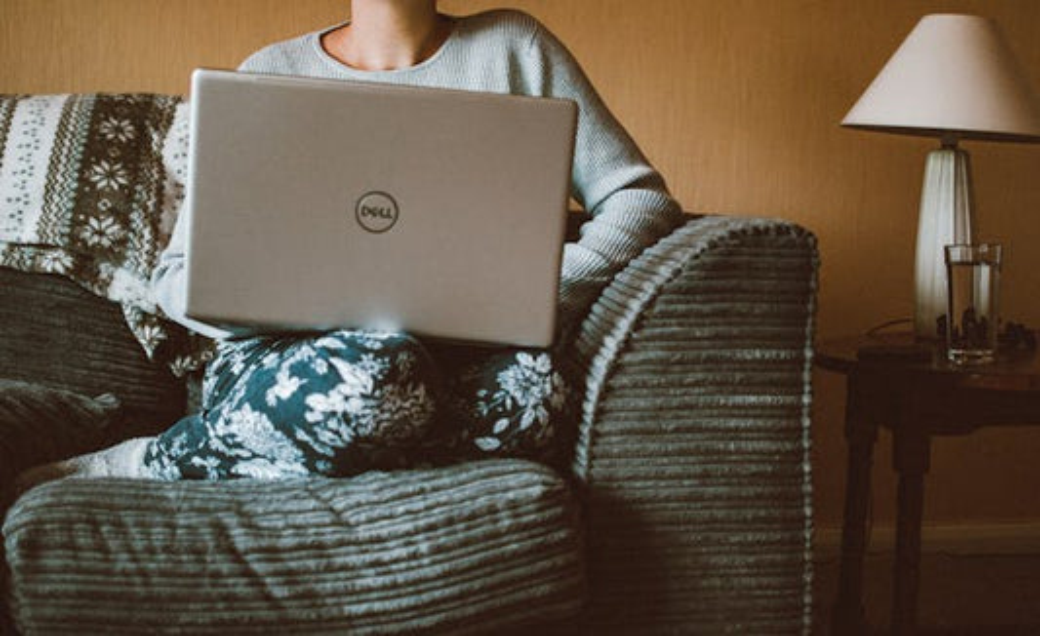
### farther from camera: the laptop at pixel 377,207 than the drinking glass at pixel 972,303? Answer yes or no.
no

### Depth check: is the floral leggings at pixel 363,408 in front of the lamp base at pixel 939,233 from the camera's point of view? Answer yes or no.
yes

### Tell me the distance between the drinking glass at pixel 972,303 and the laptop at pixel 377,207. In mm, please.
817 millimetres

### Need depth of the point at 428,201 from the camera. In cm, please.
170.3 centimetres

